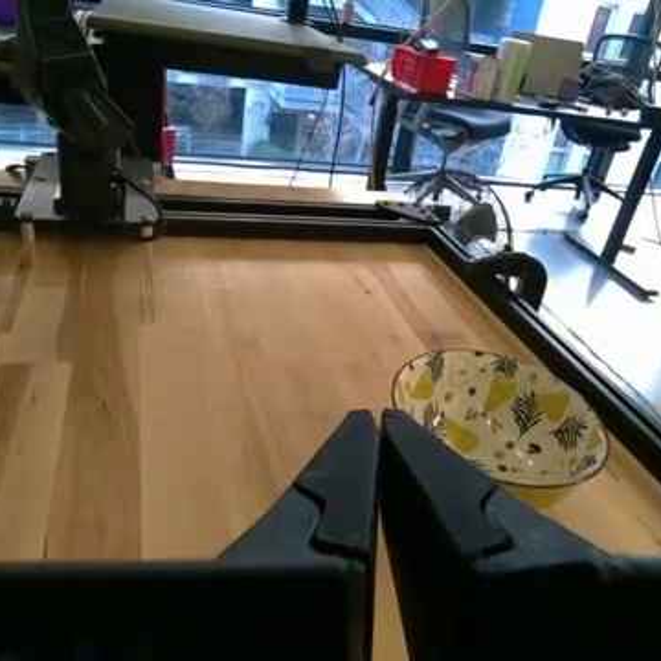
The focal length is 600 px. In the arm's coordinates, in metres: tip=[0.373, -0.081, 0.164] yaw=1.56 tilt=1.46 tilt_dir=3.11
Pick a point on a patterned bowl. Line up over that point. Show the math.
Patterned bowl: at (487, 401)
Going straight down, the gripper lands: below the picture
Gap right in the picture ≈ 0.112 m
Gap up in the picture ≈ 0.233 m
Picture right, in the arm's axes = (cos(yaw), sin(yaw)) = (cos(1.56), sin(1.56)) = (0.011, 1.000)
Picture up, in the arm's axes = (-sin(yaw), cos(yaw)) = (-1.000, 0.011)
Move = gap right × picture right + gap up × picture up = 0.112 × (0.011, 1.000) + 0.233 × (-1.000, 0.011) = (-0.232, 0.115) m
New position = tip + move = (0.373, -0.081) + (-0.232, 0.115) = (0.141, 0.034) m
Distance to move = √((-0.232)² + 0.115²) = 0.259 m
Lined up already (within 0.02 m)? 0.259 ≥ 0.02, so no
